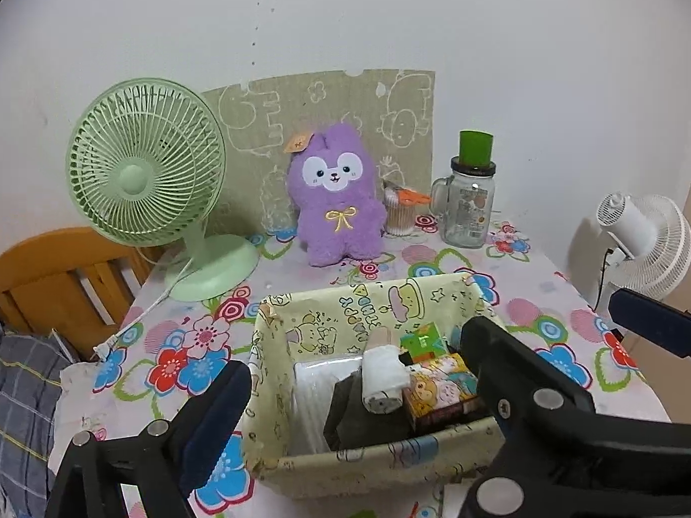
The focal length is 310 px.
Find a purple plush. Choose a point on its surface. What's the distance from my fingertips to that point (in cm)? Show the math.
Where the fingertips would meet: pixel (366, 359), depth ≈ 13.1 cm
Purple plush: pixel (331, 178), depth ≈ 43.6 cm
Forward = object depth - fingertip depth = 43.6 - 13.1 = 30.5 cm
Right of the fingertips ≈ -5.2 cm
Down from the fingertips ≈ -18.3 cm
Total distance = √(forward² + right² + down²) = √(30.5² + (-5.2)² + (-18.3)²) = 35.9 cm
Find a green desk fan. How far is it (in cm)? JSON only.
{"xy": [147, 155], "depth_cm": 24.9}
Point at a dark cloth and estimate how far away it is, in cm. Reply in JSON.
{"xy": [351, 427], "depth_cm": 21.0}
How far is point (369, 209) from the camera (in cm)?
45.4
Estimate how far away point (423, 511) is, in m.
0.195
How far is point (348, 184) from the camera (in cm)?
44.0
